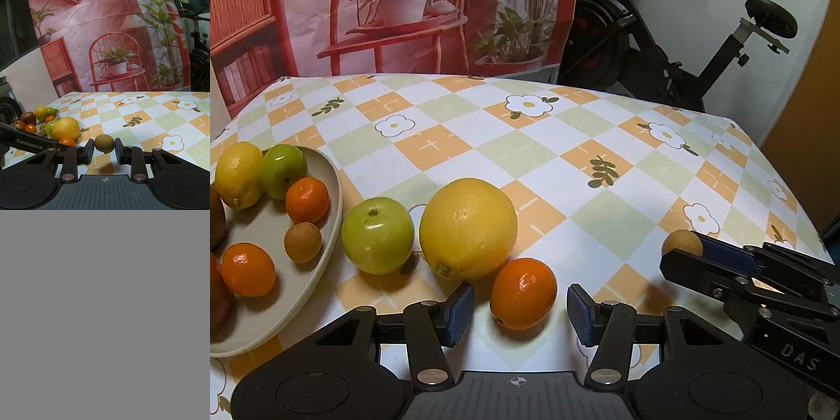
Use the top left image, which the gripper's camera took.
- Between the spot at (90, 120) and the printed fabric backdrop near (110, 47), how much farther out is the latter?
- 51.9 cm.
- Ranking the spot at (185, 61) and the table near (175, 122) by distance from the camera, which comes out farther?
- The spot at (185, 61).
- Which one's nearer, the spot at (67, 111) or the spot at (152, 40)?
- The spot at (67, 111).
- Can you estimate how far the spot at (152, 40) is from the spot at (67, 111)?
- 86.4 cm.
- what is distance of the spot at (108, 121) to the camera
- 30.1 cm.
- Depth to the spot at (86, 69), please.
- 89.5 cm.
- Tell me the distance from the camera to the spot at (37, 62).
- 109.6 cm.
